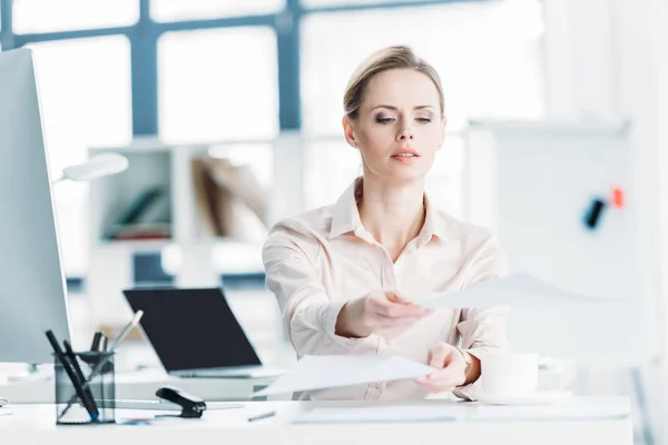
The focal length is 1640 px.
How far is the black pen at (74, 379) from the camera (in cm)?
248.6
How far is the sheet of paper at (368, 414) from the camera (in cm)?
238.0
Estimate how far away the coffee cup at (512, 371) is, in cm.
262.3
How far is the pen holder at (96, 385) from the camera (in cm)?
249.2
